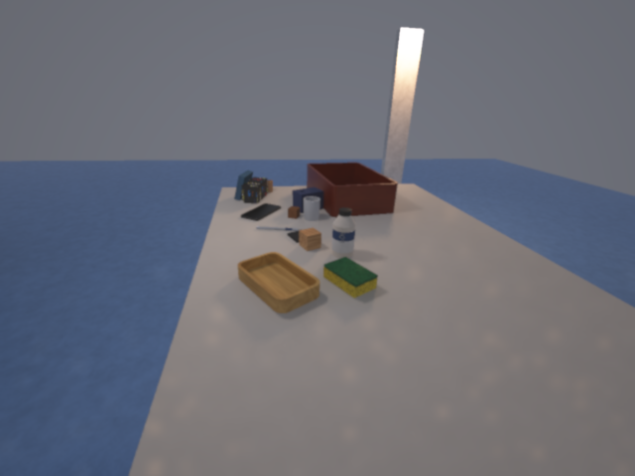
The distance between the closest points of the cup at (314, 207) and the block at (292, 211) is 1.7 cm.
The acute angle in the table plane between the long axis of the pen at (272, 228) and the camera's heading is 87 degrees.
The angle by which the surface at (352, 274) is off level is 0 degrees.
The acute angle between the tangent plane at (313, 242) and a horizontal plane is 90 degrees.
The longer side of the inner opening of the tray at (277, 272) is 16.2 cm.
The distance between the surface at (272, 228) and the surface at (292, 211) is 11.4 cm.
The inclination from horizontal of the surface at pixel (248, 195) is 90 degrees.
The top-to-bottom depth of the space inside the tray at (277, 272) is 2.5 cm.
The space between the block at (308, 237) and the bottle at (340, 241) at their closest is 3.3 cm.
